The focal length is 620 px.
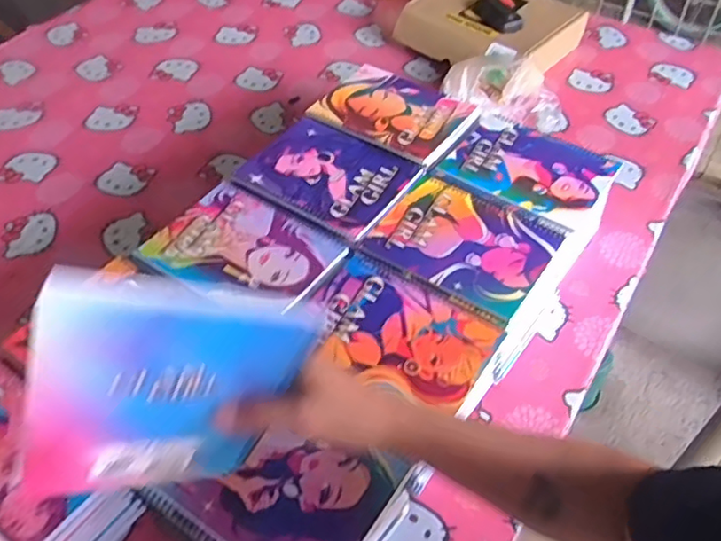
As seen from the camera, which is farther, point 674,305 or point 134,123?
point 674,305

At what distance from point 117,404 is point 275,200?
43.2 centimetres

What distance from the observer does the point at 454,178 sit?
800mm

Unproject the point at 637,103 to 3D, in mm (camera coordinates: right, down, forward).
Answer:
(502, -304, 1098)

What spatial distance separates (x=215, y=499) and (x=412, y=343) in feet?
0.768

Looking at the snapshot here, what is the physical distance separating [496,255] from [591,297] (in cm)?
17.6

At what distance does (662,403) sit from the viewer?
166.9 centimetres

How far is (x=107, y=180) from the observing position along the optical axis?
984 millimetres

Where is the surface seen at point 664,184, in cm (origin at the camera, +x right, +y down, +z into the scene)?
(49.0, -13.8, 97.1)

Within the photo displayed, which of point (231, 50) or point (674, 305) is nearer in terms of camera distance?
point (231, 50)

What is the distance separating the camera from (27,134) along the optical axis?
3.525 ft

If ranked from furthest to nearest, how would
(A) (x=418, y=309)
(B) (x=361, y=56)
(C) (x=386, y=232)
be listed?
1. (B) (x=361, y=56)
2. (C) (x=386, y=232)
3. (A) (x=418, y=309)

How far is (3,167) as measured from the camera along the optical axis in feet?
3.346

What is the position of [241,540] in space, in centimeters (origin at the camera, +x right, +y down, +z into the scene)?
(-9.7, 22.3, 51.9)

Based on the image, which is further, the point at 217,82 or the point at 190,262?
the point at 217,82

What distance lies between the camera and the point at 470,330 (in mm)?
641

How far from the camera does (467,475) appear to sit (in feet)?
1.472

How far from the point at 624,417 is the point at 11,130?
5.115 feet

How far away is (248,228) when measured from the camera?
29.56 inches

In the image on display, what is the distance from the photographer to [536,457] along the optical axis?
44.3 cm

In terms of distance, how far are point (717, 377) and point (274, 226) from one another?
159.5cm

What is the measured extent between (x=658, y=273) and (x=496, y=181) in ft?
3.318

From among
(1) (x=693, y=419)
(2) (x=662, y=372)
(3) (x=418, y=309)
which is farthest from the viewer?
(2) (x=662, y=372)
